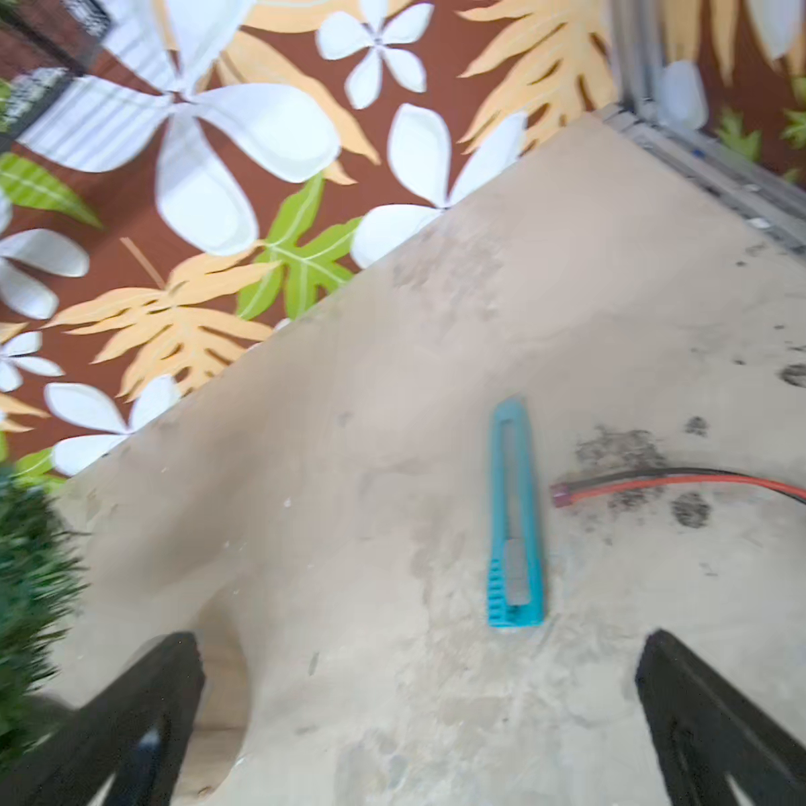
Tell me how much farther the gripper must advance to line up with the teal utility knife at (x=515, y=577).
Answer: The teal utility knife is 13.2 cm ahead.
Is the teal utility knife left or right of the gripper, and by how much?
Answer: I'd say 5.6 cm to the right.
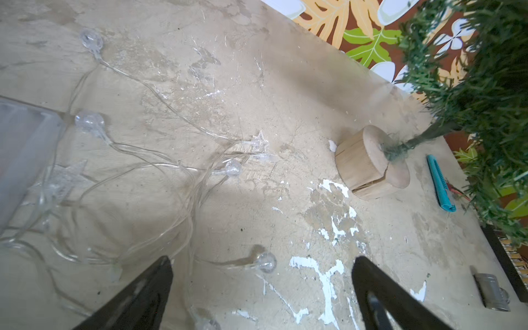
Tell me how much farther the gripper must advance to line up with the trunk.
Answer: The trunk is 13.7 cm ahead.
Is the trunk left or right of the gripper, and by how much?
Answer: I'd say 19.5 cm to the right.
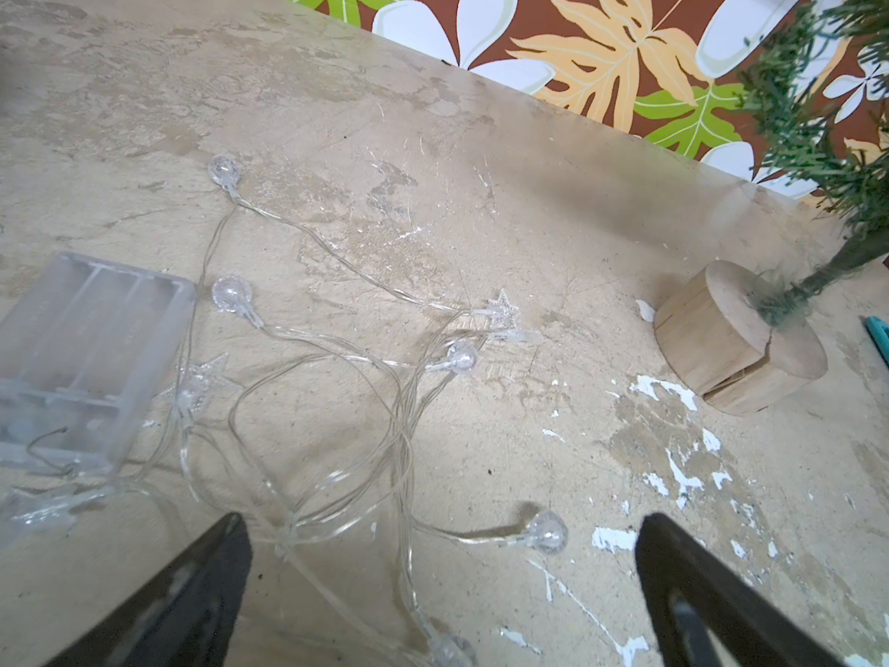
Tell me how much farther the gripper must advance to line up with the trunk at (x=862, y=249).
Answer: The trunk is 14.8 cm ahead.
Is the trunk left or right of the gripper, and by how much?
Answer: I'd say 23.2 cm to the right.
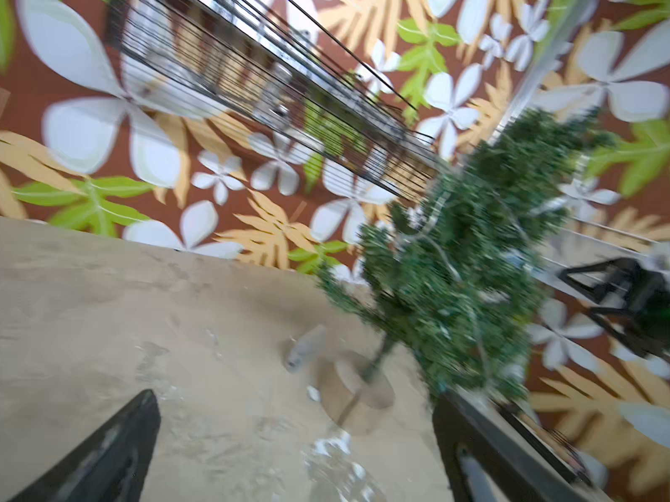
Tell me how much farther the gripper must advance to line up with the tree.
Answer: The tree is 17.2 cm ahead.
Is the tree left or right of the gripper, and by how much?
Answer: I'd say 16.0 cm to the right.
